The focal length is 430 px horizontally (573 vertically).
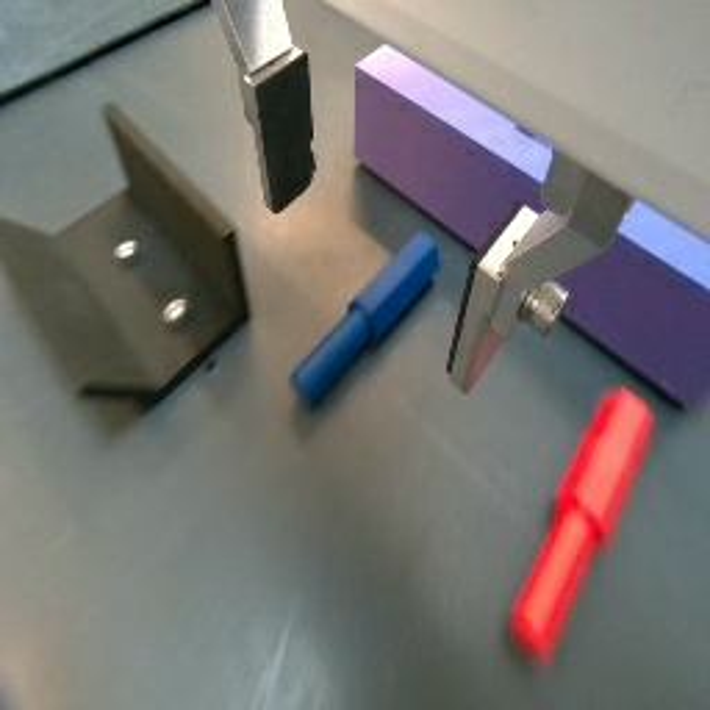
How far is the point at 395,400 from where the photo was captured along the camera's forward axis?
0.720 feet

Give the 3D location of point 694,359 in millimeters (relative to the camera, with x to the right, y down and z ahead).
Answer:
(162, 2, 200)

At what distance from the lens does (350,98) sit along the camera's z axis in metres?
0.345

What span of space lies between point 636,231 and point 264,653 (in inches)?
8.40

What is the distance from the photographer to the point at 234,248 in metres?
0.208

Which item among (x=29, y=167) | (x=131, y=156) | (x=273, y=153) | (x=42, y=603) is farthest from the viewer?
(x=29, y=167)

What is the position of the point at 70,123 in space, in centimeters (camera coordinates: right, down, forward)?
(-21.0, -13.2, 32.6)

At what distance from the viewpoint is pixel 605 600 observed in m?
0.177

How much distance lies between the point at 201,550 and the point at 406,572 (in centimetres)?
8.8

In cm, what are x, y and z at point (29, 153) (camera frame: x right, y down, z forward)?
(-22.8, -10.8, 30.8)

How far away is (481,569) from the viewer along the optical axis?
0.598 feet

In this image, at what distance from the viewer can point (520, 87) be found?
0.229ft

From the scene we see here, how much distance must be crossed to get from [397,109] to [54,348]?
8.01 inches

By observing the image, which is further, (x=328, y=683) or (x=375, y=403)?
(x=375, y=403)

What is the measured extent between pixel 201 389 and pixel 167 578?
7.0 cm

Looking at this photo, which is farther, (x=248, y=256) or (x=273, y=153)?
(x=248, y=256)

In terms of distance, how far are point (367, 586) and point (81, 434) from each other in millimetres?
147

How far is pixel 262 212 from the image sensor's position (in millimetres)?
283

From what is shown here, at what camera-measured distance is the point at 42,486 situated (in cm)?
19.6

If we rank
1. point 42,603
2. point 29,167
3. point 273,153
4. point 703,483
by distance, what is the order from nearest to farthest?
1. point 273,153
2. point 42,603
3. point 703,483
4. point 29,167

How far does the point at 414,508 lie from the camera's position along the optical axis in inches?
7.65

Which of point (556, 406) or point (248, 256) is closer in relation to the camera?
point (556, 406)

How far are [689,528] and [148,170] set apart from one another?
0.299m
